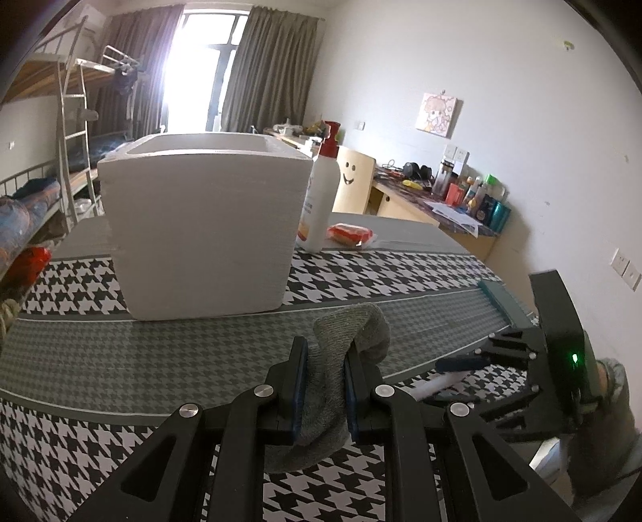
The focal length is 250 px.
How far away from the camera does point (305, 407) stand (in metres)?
0.092

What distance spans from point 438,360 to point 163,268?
0.902ft

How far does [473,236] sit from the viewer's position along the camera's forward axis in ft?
2.615

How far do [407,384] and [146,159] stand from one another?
0.287 meters

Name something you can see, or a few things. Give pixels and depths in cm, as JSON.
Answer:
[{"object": "grey sock", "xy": [353, 333], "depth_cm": 10.9}, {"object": "red packet", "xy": [349, 235], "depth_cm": 41.3}, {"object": "white roll", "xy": [431, 388], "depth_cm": 20.9}, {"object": "white pump bottle", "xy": [321, 201], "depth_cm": 33.0}, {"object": "teal flat strip", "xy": [506, 301], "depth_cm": 38.4}, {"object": "white foam box", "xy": [201, 225], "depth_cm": 16.8}]

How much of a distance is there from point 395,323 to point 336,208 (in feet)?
3.765

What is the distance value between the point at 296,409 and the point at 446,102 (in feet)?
5.682

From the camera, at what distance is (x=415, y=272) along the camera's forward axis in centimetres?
40.6

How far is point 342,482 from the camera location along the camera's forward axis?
132mm

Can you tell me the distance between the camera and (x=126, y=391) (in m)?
0.138

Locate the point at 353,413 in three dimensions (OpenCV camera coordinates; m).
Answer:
(0.010, 0.044, 0.073)

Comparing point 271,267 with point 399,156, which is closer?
point 271,267

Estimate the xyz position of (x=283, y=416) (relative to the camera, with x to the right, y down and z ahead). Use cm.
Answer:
(-1.2, 4.4, 7.1)

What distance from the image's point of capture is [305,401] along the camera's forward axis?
94 millimetres

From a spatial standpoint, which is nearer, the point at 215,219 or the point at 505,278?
the point at 215,219

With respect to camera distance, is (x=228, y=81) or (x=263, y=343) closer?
(x=263, y=343)

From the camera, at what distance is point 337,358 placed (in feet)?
0.331

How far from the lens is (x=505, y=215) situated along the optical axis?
36.87 inches
